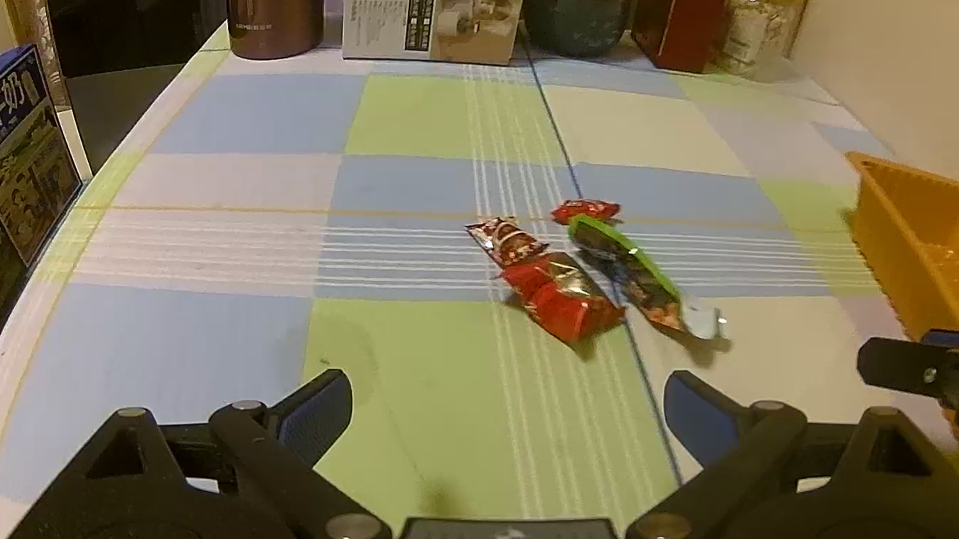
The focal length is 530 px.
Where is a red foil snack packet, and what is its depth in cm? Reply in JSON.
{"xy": [559, 296], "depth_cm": 27.5}
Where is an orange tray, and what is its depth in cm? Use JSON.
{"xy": [949, 264], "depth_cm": 38.1}
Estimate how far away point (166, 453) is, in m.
0.069
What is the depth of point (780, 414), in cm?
8.8
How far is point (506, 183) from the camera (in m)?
0.384
